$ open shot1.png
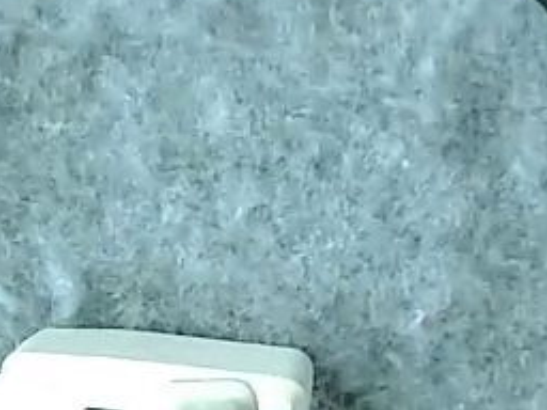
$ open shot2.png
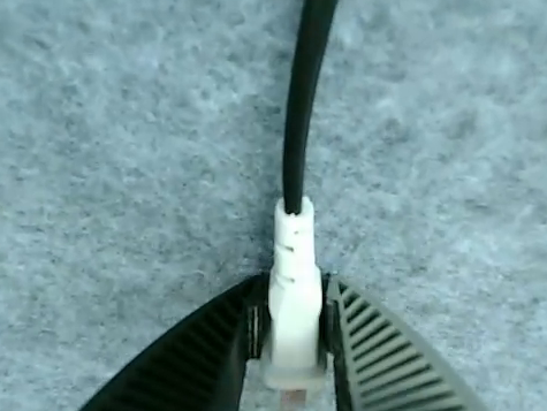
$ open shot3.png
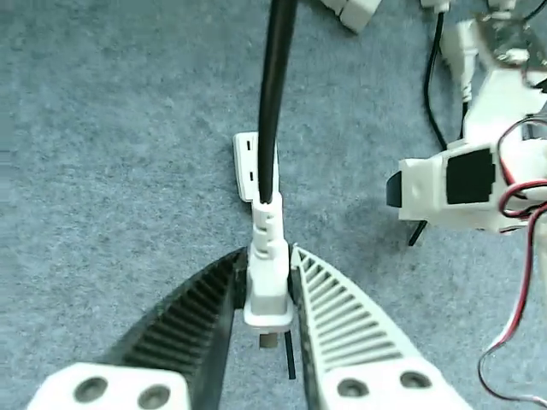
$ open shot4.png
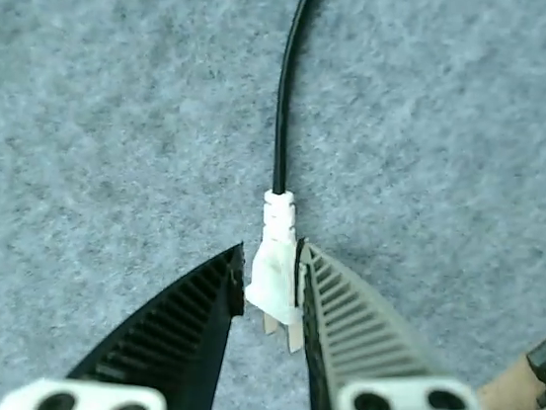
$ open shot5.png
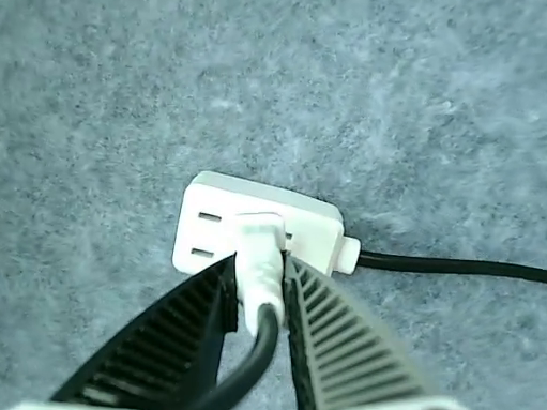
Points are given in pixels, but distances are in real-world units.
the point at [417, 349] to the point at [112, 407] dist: 0.12 m.
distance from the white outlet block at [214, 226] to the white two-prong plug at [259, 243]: 0.02 m.
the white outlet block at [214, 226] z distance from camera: 0.15 m.
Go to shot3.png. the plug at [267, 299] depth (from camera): 0.12 m.
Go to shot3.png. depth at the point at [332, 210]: 0.31 m.
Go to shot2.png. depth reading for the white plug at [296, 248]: 0.10 m.
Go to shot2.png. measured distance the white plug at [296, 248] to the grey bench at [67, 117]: 0.05 m.
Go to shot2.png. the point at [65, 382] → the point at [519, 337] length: 0.13 m.
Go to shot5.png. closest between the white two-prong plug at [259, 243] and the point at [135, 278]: The white two-prong plug at [259, 243].
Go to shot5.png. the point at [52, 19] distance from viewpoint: 0.15 m.
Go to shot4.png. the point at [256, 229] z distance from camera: 0.14 m.
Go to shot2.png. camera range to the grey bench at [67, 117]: 0.10 m.
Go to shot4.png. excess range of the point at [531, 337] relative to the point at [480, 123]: 0.04 m.
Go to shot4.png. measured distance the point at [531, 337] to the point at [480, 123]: 0.09 m.
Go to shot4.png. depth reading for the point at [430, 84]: 0.12 m.
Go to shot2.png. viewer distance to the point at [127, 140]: 0.10 m.
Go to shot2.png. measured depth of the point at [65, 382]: 0.16 m.
